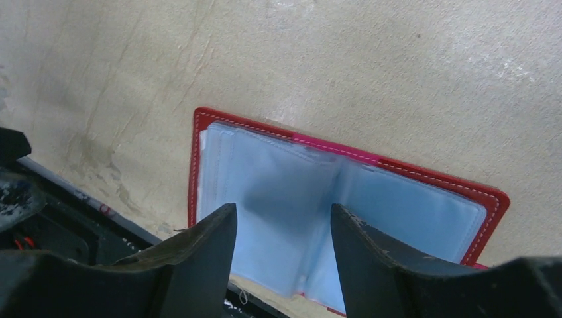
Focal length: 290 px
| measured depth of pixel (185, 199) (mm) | 189 |
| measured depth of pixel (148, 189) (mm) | 196 |
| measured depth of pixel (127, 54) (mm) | 164 |
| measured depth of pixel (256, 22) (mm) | 135 |
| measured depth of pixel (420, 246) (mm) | 137 |
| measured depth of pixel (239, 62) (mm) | 145 |
